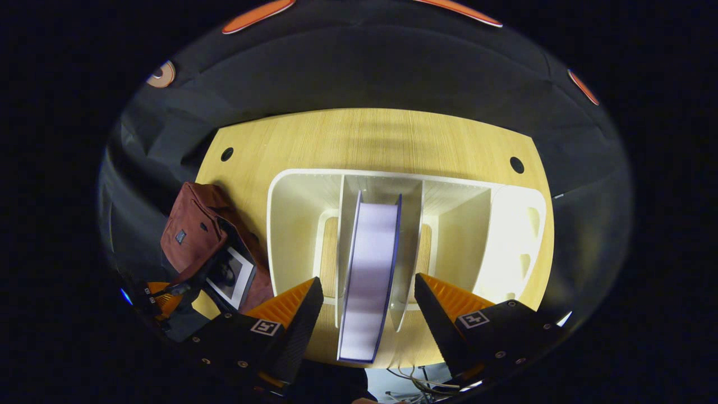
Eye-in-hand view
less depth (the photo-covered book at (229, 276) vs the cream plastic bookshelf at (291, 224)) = cream plastic bookshelf
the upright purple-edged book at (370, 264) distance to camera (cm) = 10.7
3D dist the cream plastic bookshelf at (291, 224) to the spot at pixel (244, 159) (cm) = 34.0
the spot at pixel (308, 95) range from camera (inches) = 12.8
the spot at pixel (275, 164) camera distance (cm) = 40.3
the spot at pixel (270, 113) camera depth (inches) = 16.0
